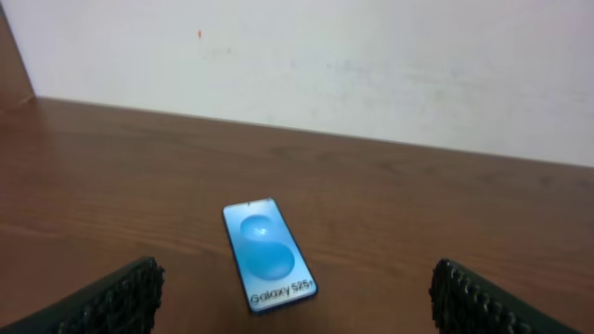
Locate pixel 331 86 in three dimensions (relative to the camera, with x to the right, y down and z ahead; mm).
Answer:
(63, -155, 580)

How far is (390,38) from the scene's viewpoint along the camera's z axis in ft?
1.744

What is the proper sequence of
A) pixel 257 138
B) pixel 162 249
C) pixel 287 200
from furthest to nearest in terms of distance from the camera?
pixel 257 138 → pixel 287 200 → pixel 162 249

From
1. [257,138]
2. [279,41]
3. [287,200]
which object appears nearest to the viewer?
[287,200]

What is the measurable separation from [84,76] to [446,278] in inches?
28.30

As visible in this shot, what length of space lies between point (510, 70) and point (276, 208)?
515 millimetres

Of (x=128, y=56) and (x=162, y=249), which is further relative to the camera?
(x=128, y=56)

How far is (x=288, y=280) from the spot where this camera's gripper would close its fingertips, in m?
0.241

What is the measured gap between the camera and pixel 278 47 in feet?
1.789

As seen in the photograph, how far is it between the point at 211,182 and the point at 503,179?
0.539 m

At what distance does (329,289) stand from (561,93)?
0.617 m

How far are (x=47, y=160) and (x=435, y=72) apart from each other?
0.666 m

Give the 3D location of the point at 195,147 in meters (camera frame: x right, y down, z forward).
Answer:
(-0.183, -0.036, 0.532)

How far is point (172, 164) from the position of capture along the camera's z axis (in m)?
0.479

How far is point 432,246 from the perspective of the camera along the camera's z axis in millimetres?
401

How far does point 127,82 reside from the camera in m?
0.592

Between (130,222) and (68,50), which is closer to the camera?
(130,222)

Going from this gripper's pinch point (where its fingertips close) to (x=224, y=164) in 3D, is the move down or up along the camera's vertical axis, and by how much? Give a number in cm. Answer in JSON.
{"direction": "up", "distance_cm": 3.8}

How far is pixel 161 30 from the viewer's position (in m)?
0.539

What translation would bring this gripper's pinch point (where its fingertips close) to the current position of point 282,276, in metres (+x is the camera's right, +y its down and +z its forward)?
(-0.017, 0.083, 0.230)

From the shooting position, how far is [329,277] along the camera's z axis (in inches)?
13.40

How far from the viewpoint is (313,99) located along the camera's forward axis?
0.596 metres

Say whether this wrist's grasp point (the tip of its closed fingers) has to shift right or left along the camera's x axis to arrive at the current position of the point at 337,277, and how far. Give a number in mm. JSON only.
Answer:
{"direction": "right", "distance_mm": 44}

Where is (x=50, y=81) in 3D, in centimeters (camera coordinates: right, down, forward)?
(-49.7, -17.3, 59.6)

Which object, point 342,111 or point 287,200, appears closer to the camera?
point 287,200

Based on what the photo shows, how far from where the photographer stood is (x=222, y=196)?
432 mm

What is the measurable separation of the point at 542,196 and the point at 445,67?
0.294 metres
